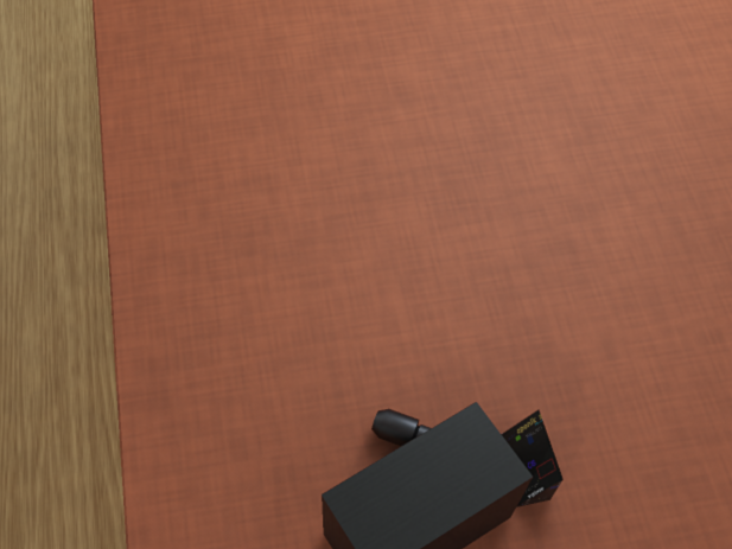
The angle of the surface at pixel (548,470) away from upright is 31°.
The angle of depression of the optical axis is 59°.
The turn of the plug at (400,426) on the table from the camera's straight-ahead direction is 72°.
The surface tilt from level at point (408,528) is 0°.
